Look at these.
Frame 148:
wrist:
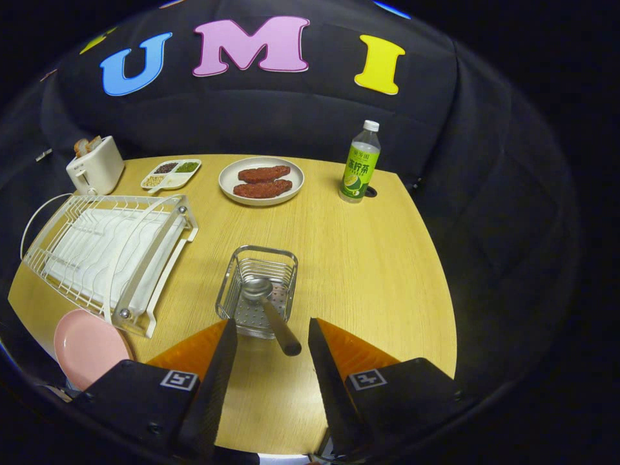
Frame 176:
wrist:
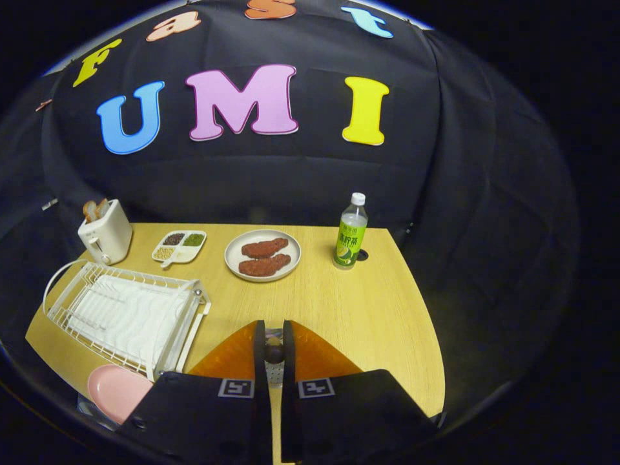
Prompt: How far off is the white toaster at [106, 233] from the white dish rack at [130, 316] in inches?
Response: around 11.7 inches

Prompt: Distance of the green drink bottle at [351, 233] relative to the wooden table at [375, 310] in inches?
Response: around 8.1 inches

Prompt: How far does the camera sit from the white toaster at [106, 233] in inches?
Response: around 15.4 inches

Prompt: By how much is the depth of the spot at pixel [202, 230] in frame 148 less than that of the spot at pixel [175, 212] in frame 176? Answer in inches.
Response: 13.3 inches

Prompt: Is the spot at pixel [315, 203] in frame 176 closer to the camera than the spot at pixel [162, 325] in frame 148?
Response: nope

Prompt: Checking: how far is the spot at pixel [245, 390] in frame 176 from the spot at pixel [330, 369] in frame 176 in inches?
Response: around 1.6 inches

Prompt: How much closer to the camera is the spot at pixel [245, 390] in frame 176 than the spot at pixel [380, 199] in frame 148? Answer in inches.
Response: 18.2 inches

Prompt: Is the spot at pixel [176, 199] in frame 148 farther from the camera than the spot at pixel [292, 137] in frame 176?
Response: nope

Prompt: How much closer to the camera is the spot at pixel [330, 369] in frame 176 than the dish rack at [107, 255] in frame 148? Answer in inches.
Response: 7.4 inches

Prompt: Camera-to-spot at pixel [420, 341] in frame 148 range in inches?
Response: around 10.4 inches

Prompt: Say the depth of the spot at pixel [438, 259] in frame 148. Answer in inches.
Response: around 15.7 inches

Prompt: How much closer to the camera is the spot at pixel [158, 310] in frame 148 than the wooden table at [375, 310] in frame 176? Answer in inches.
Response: 7.3 inches

